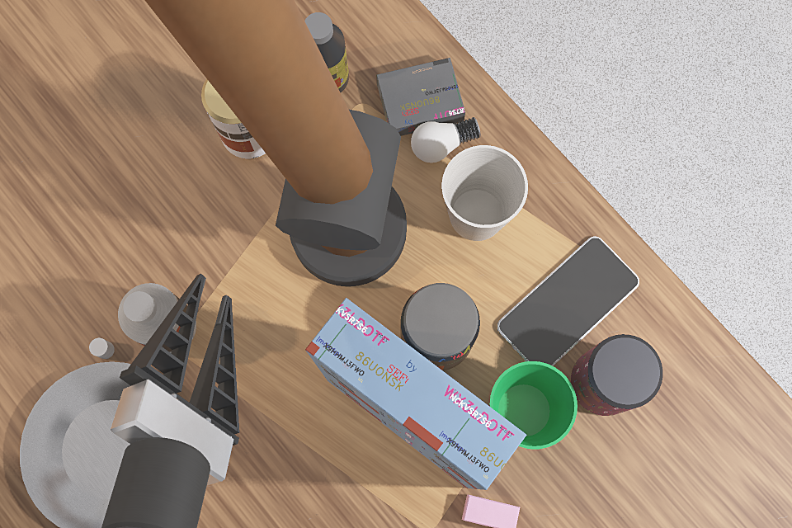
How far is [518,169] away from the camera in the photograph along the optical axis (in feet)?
3.356

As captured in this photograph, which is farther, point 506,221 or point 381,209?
point 506,221

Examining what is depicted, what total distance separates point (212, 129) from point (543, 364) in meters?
0.467

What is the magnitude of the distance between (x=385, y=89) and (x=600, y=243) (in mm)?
298

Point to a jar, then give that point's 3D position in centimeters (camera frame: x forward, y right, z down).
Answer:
[440,324], at (98.2, 4.5, 6.0)

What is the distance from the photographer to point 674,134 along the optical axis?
1.832m

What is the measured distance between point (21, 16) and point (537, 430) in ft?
2.529

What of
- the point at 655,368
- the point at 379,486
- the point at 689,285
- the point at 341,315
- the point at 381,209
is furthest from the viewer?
the point at 689,285

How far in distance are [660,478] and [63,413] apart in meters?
0.645

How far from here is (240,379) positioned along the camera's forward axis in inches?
42.62

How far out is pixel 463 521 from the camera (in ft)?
3.444

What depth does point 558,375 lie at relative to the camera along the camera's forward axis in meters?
1.004

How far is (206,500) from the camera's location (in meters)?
1.056

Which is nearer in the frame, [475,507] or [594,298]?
[475,507]

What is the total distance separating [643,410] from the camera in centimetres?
107.4

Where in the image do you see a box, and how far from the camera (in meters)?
(421, 96), 1.122 meters

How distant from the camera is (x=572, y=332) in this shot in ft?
3.556

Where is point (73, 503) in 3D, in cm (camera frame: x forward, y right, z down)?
(104.6, -34.0, 25.3)

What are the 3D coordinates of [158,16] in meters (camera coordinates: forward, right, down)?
(0.562, -0.135, -0.141)
